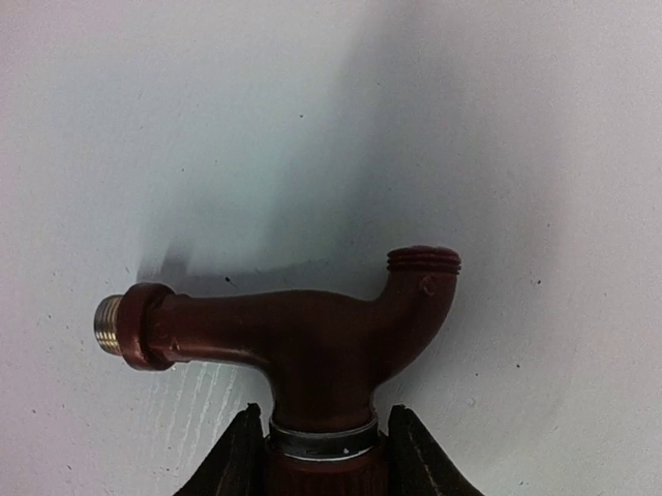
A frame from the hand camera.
**Question:** How far away from the viewer does the brown tap at [310, 341] sit in inches? Roughly is fine. Write numbers in words.
**Answer:** Three inches

**Question:** how far away is the worktop at [310, 124] from the camera in this shot
Give it in inches. Roughly is fine. Write numbers in words.
**Answer:** Four inches

**Question:** Report the depth value at pixel [268, 58]. Give it in inches. Roughly is fine. Write numbers in words.
**Answer:** Four inches

**Question:** Judging from the image, how far is the worktop at [310, 124] from the brown tap at [310, 341] in inches? Roughly is fine. Write numbers in words.
**Answer:** Three inches

